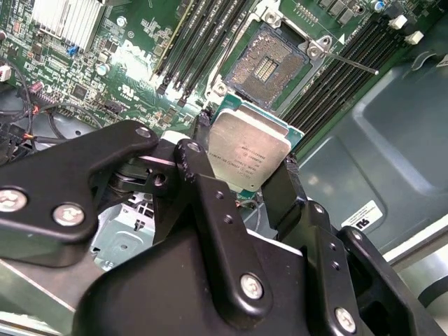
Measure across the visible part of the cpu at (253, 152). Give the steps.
True size ~ 4.2 cm
Opposite edges: (209, 130), (279, 165)
Size in pixels = sqrt((279 - 209)**2 + (165 - 130)**2) = 78 px
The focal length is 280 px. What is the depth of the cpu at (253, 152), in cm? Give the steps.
Distance = focal length * true size / size in pixels = 280 * 4.2 / 78 = 15.1 cm
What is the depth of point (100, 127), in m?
0.278
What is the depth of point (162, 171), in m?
0.106
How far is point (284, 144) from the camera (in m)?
0.144
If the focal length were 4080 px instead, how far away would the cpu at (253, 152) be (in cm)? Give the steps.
Distance = focal length * true size / size in pixels = 4080 * 4.2 / 78 = 219.7 cm
